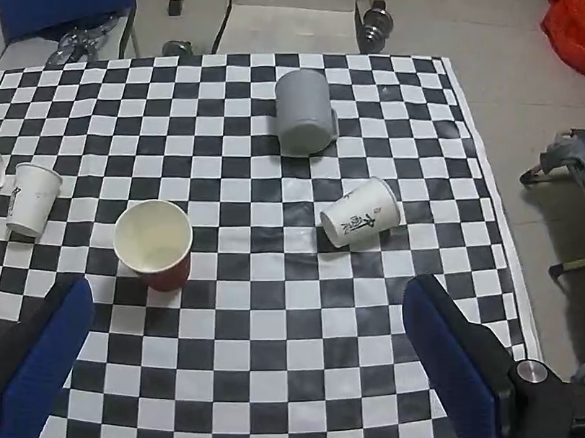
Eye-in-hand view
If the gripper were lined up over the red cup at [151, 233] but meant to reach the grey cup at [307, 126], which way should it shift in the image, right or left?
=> right
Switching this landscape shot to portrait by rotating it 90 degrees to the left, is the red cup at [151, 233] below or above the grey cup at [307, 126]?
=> below
